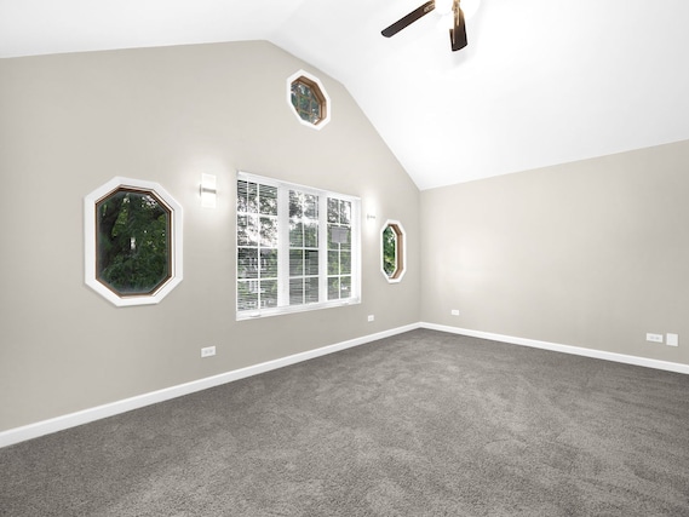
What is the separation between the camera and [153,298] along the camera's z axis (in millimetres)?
2953

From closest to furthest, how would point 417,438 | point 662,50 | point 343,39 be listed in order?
point 417,438 < point 662,50 < point 343,39

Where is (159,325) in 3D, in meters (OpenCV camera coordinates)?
(-1.65, 0.59, 2.99)

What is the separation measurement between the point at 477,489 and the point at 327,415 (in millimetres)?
1240

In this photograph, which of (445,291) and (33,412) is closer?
(33,412)

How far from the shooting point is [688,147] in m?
3.60

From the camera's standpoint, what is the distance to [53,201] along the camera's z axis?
2501mm

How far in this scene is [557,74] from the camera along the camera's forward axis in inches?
136

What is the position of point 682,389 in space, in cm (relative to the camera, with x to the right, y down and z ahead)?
(327, 127, 317)

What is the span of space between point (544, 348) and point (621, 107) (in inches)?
121

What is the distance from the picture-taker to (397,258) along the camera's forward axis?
18.9 ft

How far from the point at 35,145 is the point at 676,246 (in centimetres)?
612

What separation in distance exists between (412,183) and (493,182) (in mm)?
1363

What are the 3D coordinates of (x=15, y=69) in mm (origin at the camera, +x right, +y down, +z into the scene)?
(-2313, -1328, 2370)

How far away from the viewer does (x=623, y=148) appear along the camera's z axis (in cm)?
397

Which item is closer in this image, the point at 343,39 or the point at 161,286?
the point at 161,286

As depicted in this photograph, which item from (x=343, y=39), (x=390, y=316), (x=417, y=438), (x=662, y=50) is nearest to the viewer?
(x=417, y=438)

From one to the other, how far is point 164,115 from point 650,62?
14.9 ft

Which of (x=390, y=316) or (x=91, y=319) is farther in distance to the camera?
(x=390, y=316)

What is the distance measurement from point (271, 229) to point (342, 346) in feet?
6.15

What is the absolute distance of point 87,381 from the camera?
263cm

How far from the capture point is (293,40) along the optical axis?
3.82m

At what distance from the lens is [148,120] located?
2.96 metres
